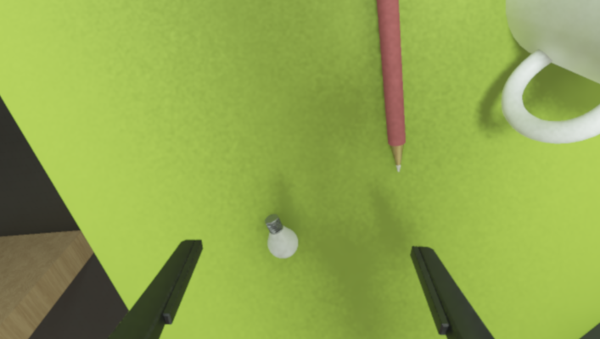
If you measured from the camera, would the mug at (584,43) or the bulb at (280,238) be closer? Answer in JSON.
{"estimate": "mug"}
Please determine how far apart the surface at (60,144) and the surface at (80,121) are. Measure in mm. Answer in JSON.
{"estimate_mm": 29}
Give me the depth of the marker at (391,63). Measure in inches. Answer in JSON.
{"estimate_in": 8.5}
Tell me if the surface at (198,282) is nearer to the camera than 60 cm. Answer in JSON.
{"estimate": true}
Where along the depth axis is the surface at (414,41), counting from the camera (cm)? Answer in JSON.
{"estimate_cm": 22.0}
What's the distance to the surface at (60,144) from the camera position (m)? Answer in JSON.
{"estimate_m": 0.267}
